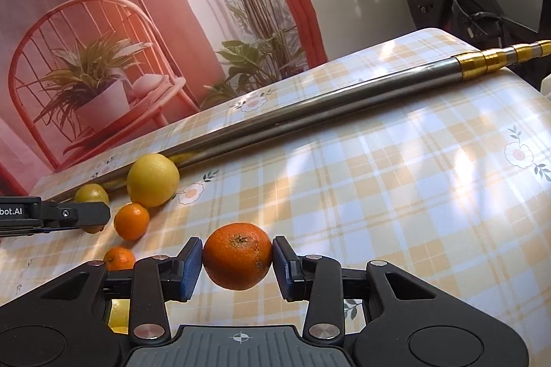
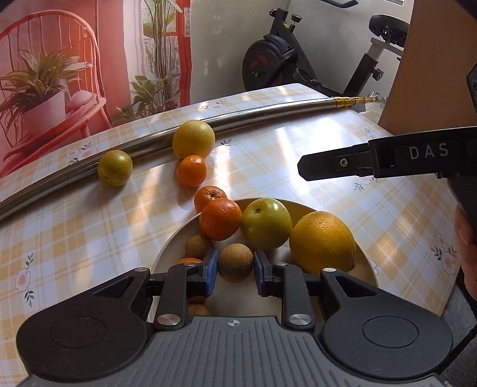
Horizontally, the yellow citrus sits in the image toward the right.
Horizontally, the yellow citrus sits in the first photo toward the left.
